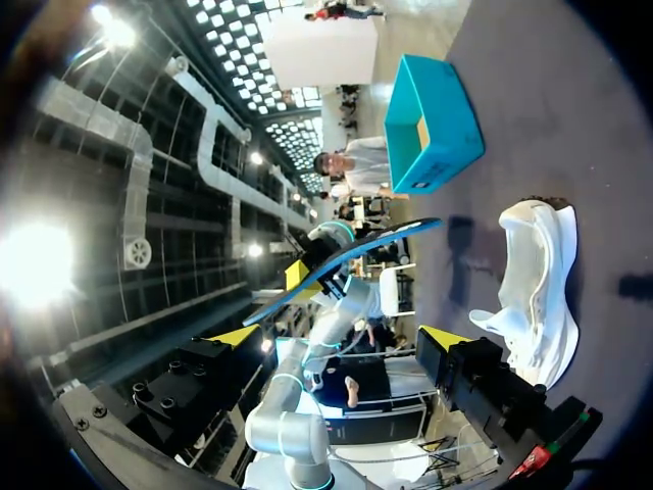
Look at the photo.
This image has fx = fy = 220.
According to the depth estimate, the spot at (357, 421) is 2.14 m from the camera.
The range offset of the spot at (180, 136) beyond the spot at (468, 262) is 2.77 m.
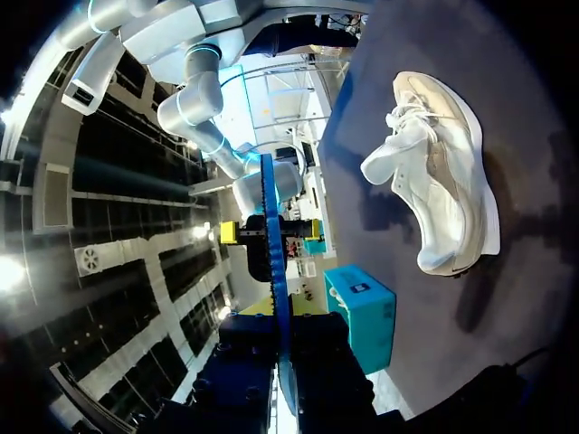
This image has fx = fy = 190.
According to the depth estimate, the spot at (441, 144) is 0.14 m from the camera.
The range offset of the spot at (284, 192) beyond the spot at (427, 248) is 0.28 m.
